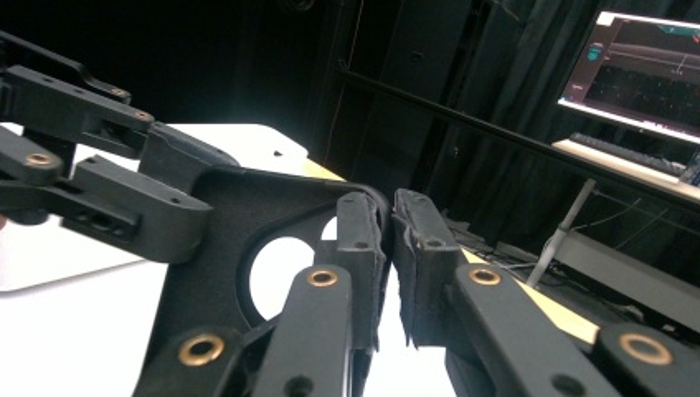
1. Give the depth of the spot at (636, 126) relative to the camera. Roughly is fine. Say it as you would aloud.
one hundred thirty-one centimetres
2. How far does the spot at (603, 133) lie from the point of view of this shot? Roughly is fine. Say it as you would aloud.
one hundred sixty-seven centimetres
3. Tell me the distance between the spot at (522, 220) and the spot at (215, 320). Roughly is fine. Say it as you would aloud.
two hundred eighteen centimetres
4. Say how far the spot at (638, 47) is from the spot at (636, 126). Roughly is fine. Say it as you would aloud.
twenty-eight centimetres
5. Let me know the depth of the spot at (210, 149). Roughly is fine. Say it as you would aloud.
fifteen centimetres
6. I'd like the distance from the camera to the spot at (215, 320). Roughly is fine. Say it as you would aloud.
eleven centimetres
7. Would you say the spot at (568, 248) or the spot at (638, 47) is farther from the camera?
the spot at (568, 248)
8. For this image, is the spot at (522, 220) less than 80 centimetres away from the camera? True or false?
false
